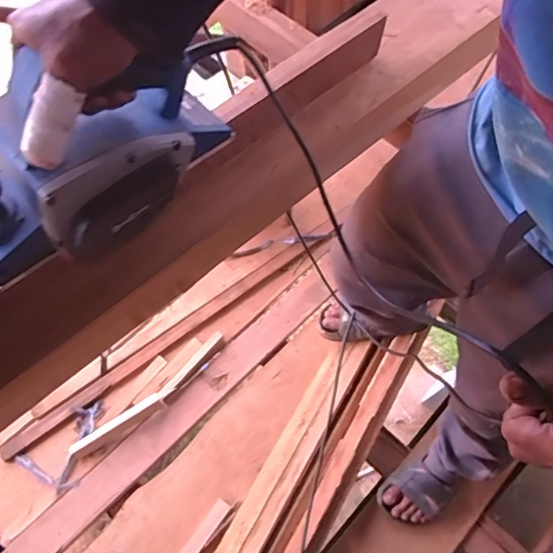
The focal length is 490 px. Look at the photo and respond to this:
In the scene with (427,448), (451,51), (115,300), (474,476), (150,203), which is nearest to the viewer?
(150,203)

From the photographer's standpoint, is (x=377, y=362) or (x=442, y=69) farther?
(x=377, y=362)

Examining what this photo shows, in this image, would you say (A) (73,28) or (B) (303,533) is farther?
(B) (303,533)

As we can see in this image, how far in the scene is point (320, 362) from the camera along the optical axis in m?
1.19

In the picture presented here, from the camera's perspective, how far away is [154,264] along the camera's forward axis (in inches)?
20.89

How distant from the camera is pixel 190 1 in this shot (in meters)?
0.37

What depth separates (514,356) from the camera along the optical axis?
1.730 ft

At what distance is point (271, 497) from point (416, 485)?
1.002ft

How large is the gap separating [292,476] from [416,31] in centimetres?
84.5

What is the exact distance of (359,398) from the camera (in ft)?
3.56

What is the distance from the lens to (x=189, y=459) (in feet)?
3.66

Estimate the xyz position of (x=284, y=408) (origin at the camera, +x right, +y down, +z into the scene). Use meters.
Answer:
(0.019, 0.312, 1.156)

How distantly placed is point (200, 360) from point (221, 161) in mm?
710

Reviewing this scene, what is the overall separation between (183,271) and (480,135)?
34.7cm

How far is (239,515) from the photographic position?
1.02 meters

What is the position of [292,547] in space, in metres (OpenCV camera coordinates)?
(0.032, 0.536, 0.958)

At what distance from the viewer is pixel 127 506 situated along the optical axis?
106.4cm

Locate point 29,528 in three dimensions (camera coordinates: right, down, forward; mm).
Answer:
(-526, 537, 1045)

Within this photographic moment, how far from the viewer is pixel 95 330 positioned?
20.36 inches

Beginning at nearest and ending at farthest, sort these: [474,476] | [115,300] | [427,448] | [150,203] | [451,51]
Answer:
[150,203] < [115,300] < [451,51] < [474,476] < [427,448]

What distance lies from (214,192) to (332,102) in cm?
20.4

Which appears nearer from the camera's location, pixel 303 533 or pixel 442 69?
pixel 442 69

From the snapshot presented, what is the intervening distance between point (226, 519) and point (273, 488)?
0.13 metres
